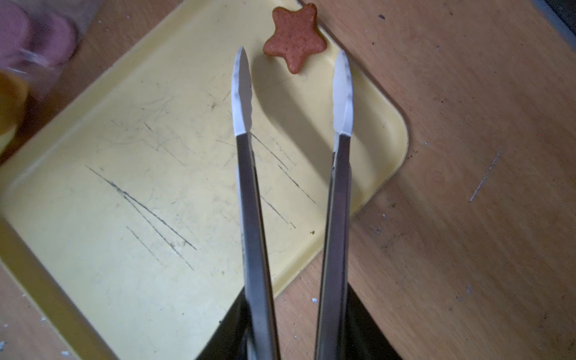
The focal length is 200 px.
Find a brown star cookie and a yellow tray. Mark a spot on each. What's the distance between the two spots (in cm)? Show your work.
Brown star cookie: pixel (294, 40), depth ≈ 16.8 cm
Yellow tray: pixel (124, 218), depth ≈ 17.0 cm
Difference in the image plane ≈ 19.9 cm
Depth difference = 17.0 - 16.8 = 0.2 cm
Distance = sqrt(difference in the image plane^2 + depth difference^2) = sqrt(19.9^2 + 0.2^2) = 19.9 cm
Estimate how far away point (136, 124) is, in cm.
17.5
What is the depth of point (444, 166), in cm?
17.9
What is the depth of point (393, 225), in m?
0.175
